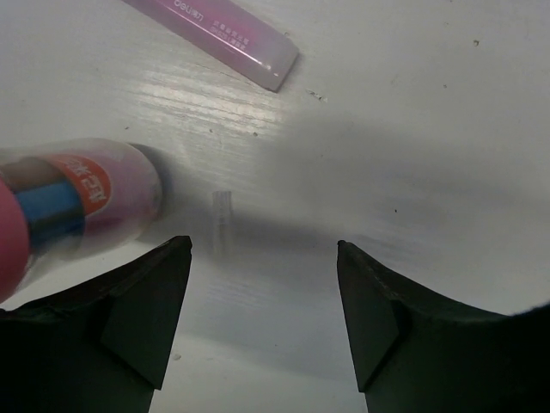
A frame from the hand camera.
**Question:** For this image, determine the depth of the spot at (285, 161). Roughly is fine.
**Answer:** Approx. 17 centimeters.

**Question:** Distance of the spot at (469, 149) from the lens? Roughly is fine.
**Answer:** Approx. 16 centimeters.

**Question:** Check whether the distance from the camera to the spot at (460, 183) exceeds 29 centimeters.
**Answer:** No.

**Question:** So how far away from us is the spot at (283, 336) in this picture? Roughly is fine.
**Answer:** Approx. 19 centimeters.

**Question:** I'm trying to tell which is farther from the camera, the spot at (176, 389) or the spot at (394, 276).
**Answer:** The spot at (176, 389).

**Question:** Say the depth of the spot at (21, 31). Roughly is fine.
**Answer:** Approx. 16 centimeters.

